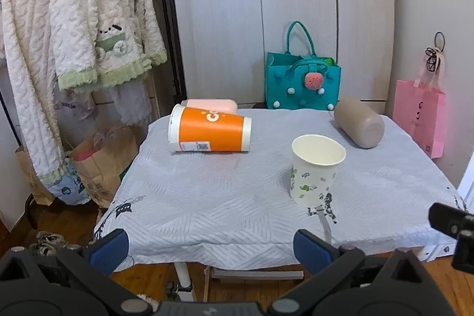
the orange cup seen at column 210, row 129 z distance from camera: 423 mm
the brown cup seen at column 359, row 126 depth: 414 mm
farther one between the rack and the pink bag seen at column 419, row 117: the rack
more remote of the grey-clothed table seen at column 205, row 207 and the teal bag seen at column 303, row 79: the teal bag
